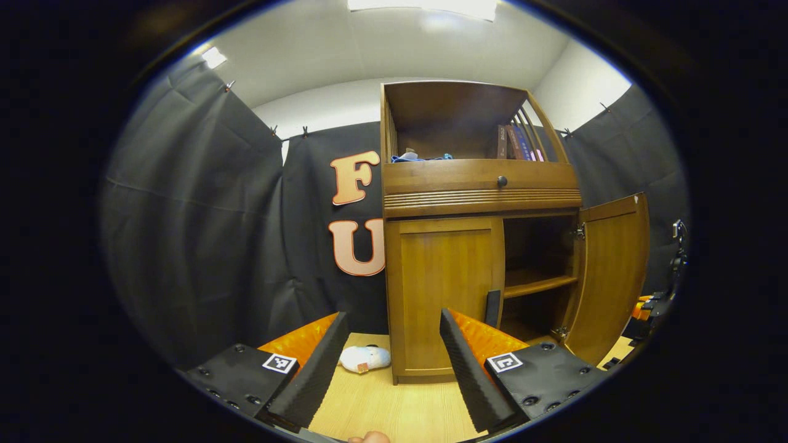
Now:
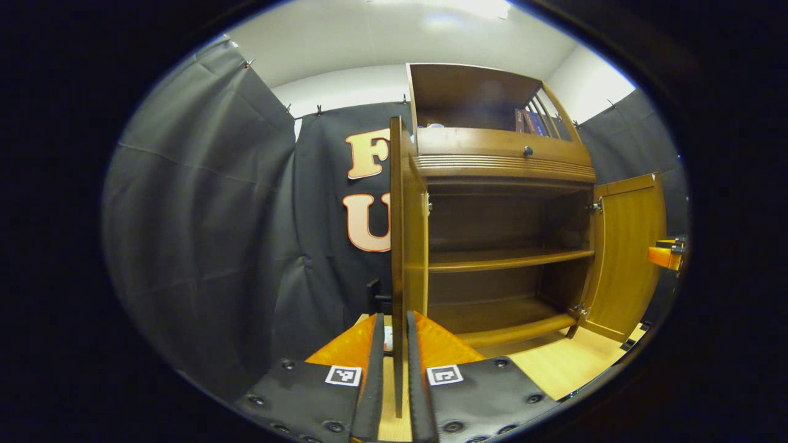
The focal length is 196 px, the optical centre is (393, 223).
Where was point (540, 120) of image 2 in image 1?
[525, 135]
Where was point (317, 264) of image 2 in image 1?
[308, 286]
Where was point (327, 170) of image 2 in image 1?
[313, 195]
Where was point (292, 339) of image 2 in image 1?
hidden
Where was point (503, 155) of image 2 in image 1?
[475, 189]
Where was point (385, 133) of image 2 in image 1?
[369, 156]
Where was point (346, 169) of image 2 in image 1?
[331, 195]
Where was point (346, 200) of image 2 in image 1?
[331, 227]
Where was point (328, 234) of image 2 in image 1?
[316, 257]
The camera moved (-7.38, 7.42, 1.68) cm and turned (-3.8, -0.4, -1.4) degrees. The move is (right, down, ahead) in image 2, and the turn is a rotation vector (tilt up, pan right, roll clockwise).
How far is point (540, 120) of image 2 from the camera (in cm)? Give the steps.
Same point in image 1: (525, 135)
Lens distortion: too large to triangulate
Estimated depth ≈ 56.4 cm
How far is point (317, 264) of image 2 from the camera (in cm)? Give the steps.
Same point in image 1: (308, 286)
Lens distortion: too large to triangulate
Estimated depth ≈ 98.7 cm
